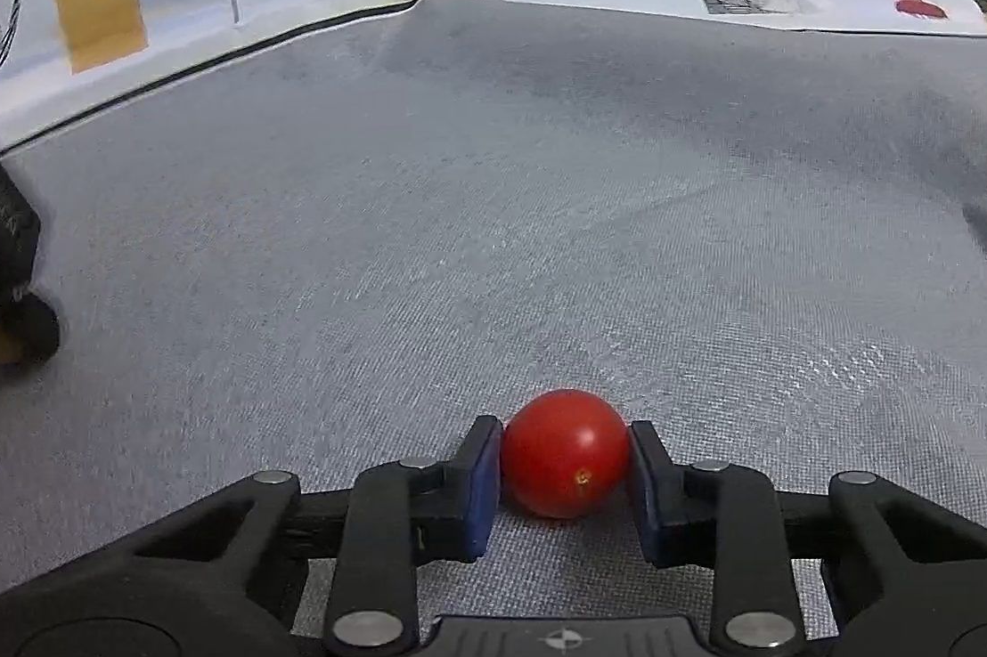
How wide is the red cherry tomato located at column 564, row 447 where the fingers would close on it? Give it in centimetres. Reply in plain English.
Around 2.7 centimeters, I'd say.

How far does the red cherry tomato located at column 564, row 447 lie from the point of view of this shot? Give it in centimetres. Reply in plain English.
It's roughly 12.7 centimeters from the lens.

